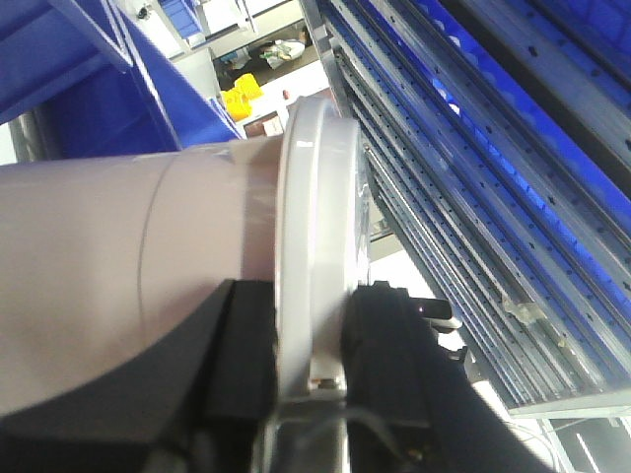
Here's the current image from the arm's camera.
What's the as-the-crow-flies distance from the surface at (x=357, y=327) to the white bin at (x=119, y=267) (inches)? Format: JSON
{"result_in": 2.7}
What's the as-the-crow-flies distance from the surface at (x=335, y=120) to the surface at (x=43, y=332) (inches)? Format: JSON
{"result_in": 3.7}
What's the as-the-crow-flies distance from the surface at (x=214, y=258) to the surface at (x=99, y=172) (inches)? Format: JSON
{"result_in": 2.0}
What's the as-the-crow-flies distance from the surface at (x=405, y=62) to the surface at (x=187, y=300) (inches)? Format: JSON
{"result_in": 28.8}
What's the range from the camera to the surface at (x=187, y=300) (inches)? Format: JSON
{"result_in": 4.7}
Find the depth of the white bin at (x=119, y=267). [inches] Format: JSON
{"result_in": 5.0}
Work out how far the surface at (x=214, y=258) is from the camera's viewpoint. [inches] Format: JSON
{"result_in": 4.8}
